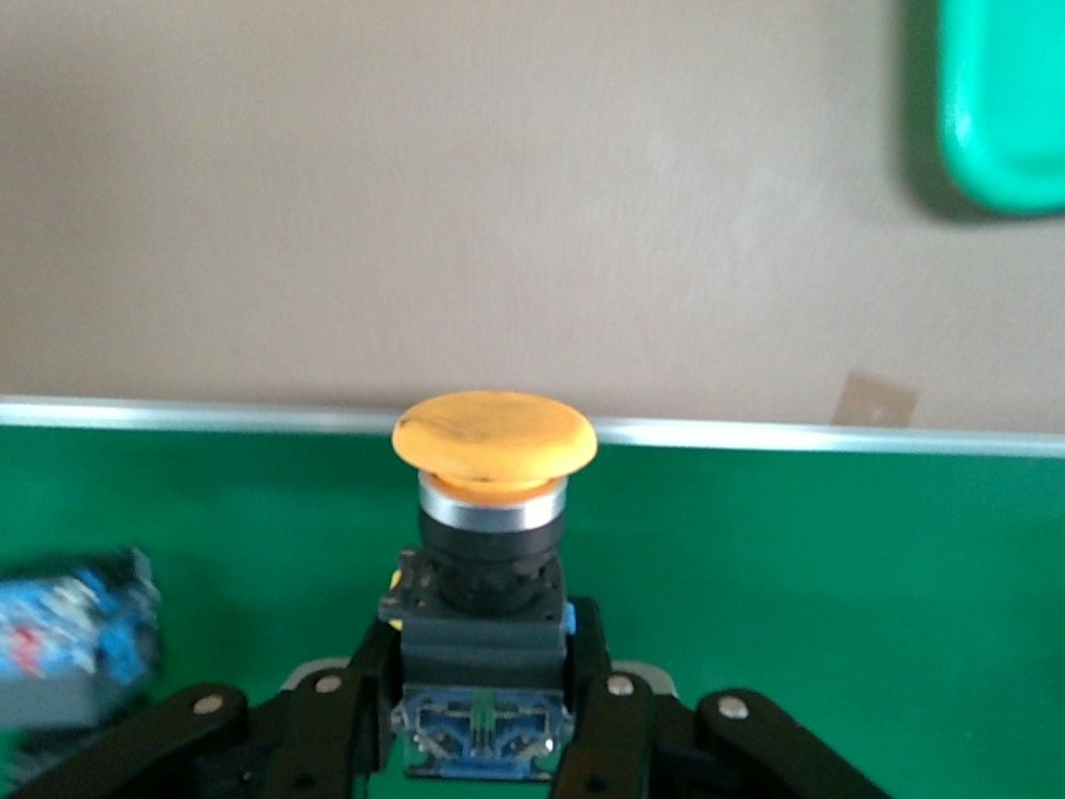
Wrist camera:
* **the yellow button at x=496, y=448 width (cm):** 3.7
